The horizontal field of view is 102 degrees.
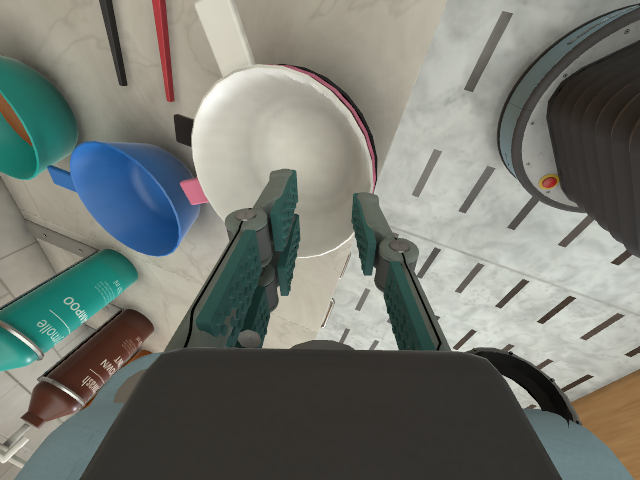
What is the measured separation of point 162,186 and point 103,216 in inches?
5.00

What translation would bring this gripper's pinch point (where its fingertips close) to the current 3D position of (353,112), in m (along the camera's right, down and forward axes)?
(0.017, -0.065, 0.018)

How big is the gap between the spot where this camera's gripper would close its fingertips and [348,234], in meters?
0.056

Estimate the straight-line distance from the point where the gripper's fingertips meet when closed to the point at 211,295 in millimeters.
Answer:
79

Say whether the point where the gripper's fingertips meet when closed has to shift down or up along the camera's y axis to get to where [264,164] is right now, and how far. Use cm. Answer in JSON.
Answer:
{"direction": "up", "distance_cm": 6.1}

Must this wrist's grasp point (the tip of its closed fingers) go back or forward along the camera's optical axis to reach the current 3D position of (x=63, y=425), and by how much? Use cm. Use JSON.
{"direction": "back", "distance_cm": 9.5}

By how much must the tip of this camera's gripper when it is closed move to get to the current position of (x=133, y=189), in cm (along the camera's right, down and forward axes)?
(-23.9, -5.6, 19.7)

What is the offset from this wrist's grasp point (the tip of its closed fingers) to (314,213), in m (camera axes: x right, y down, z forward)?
(-0.008, -0.016, 0.107)

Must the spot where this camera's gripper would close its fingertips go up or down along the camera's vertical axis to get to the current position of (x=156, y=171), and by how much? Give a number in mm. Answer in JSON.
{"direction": "up", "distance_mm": 57}

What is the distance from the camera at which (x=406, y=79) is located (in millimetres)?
195

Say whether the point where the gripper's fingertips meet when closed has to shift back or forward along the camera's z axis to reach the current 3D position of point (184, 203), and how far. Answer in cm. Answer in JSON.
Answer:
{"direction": "forward", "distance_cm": 13.9}

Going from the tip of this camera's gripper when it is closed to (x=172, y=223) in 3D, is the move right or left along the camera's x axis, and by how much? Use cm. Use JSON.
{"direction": "left", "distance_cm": 19.6}

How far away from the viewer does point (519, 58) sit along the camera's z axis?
32.22 inches

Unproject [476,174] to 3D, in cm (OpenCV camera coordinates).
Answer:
(62.2, -26.0, 103.3)

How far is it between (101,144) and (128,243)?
124 millimetres

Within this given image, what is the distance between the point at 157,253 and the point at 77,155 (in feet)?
0.399

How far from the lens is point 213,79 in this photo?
9.35 inches

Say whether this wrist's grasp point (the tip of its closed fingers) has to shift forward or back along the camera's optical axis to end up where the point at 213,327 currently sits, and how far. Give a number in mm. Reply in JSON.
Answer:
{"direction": "back", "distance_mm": 75}

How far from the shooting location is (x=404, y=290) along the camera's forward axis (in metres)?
0.081

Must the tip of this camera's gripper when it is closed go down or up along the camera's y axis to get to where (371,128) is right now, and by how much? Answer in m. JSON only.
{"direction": "up", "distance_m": 0.086}
